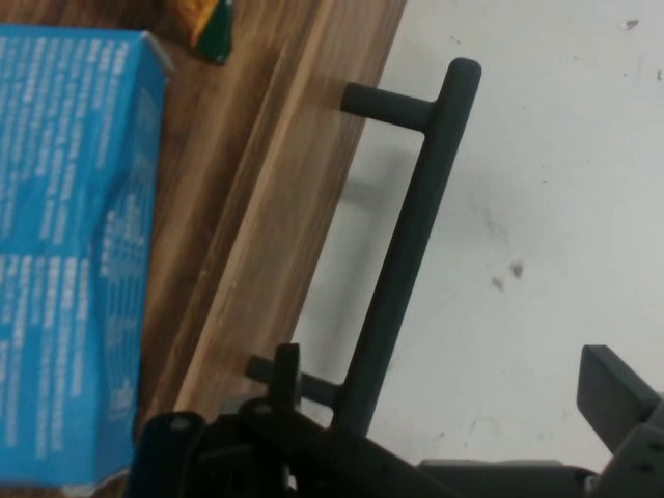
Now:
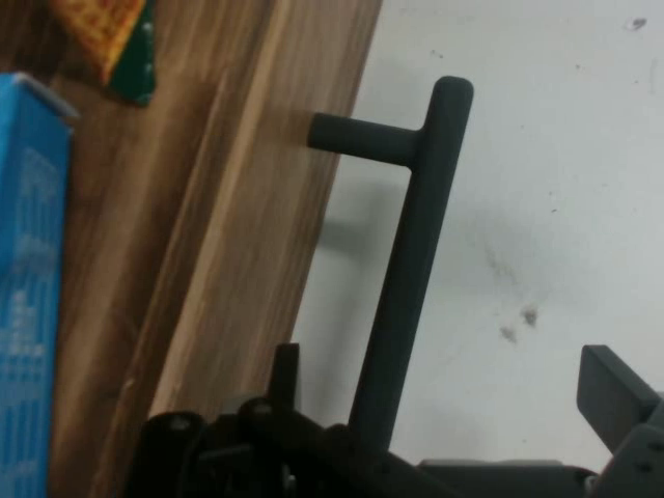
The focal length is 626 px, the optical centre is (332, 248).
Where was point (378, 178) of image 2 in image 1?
[395, 144]
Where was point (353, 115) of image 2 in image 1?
[379, 86]
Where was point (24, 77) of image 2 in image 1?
[147, 34]
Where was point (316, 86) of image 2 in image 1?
[351, 59]
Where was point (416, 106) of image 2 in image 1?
[432, 82]
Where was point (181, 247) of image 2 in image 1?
[244, 175]
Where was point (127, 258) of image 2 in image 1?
[204, 181]
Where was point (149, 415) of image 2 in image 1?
[214, 301]
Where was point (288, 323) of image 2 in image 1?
[314, 257]
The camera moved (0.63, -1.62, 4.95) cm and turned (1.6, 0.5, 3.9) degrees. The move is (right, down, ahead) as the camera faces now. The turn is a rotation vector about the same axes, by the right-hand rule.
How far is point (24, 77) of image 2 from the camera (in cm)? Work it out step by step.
Same point in image 1: (147, 34)
Lens distortion: small
Without the rotation = (147, 34) rotated by (-1.6, -0.5, -3.9) degrees = (129, 66)
Parallax in x = 129 - 24 = 105 px
Pixels from centre = 129 - 332 = -203 px
Depth = (focal length * move right - pixels from centre * move ahead) / parallax = (626 * 0.63 - (-203) * 4.95) / 105 = (394.38 - (-1004.85)) / 105 = 1399.23 / 105 = 13.3 cm
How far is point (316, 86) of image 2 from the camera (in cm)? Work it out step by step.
Same point in image 1: (351, 59)
Lens distortion: small
Without the rotation = (351, 59) rotated by (-1.6, -0.5, -3.9) degrees = (333, 77)
Parallax in x = 333 - 316 = 17 px
Pixels from centre = 333 - 332 = 1 px
Depth = (focal length * move right - pixels from centre * move ahead) / parallax = (626 * 0.63 - 1 * 4.95) / 17 = (394.38 - 4.95) / 17 = 389.43 / 17 = 22.9 cm
